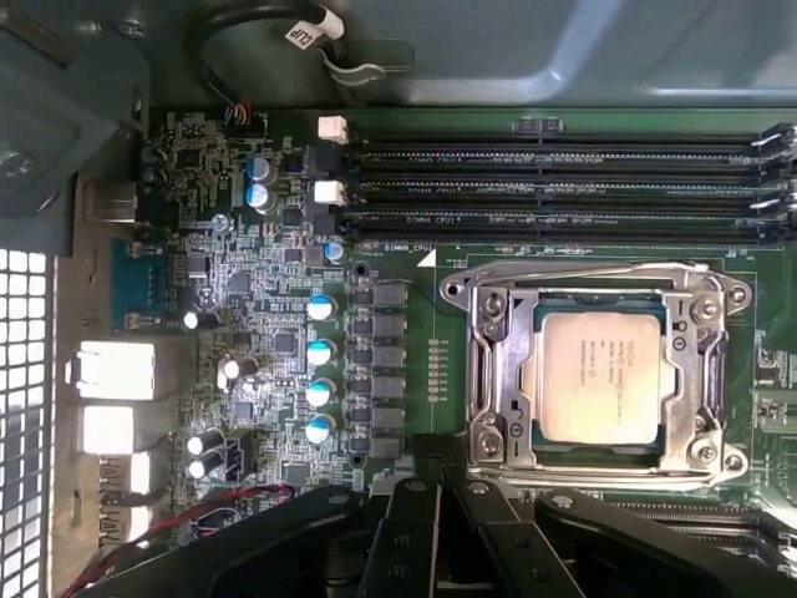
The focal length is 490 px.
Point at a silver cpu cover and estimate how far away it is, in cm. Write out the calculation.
Pixel: (595, 355)
Opposite edges: (468, 372), (722, 377)
Apparent span = √((722 - 468)² + (377 - 372)²) = 254 px
Physical span ≈ 8.1 cm
Distance from the camera = focal length × physical span / apparent span = 490 × 8.1 / 254 = 15.6 cm
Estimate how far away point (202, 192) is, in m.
0.172
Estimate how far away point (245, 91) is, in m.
0.155
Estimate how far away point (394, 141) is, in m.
0.165
